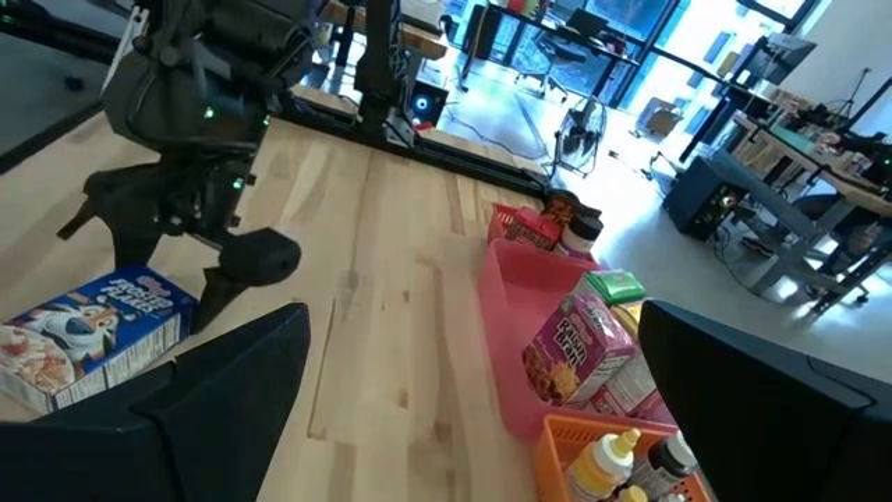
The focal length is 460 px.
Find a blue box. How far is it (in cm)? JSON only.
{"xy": [88, 339], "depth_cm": 32.8}
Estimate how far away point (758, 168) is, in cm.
333.0
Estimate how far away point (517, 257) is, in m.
0.617
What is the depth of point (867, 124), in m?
3.474
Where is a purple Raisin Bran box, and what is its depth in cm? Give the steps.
Pixel: (580, 347)
Edges: (545, 324), (605, 380)
Size in pixels = √((605 - 545)² + (380 - 324)²) = 82 px
Physical size ≈ 7.8 cm
Distance from the camera = focal length × physical size / size in pixels = 460 × 7.8 / 82 = 43.8 cm
